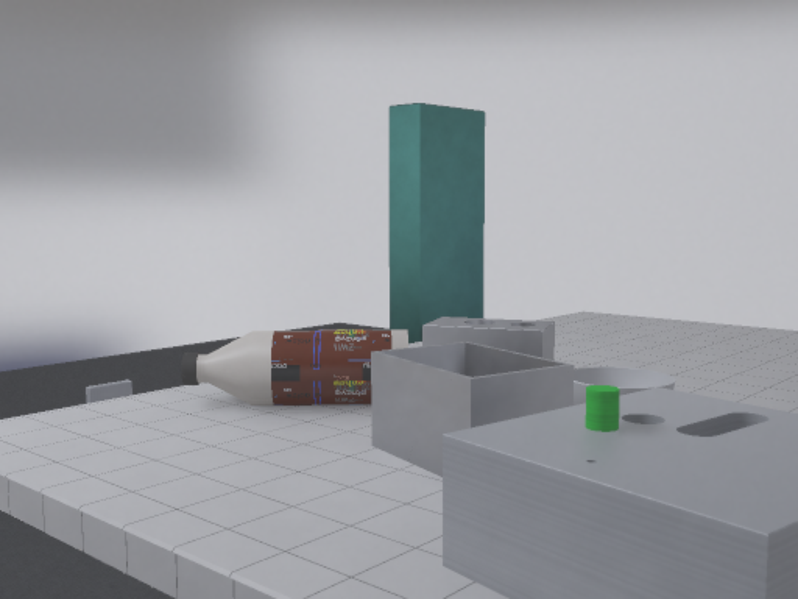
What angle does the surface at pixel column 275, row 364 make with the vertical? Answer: 16 degrees
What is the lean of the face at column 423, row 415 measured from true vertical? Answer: 0 degrees
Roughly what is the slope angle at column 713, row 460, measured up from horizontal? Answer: 0 degrees
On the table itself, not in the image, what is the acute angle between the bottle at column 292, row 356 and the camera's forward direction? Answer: 88 degrees
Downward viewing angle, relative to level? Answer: 6 degrees
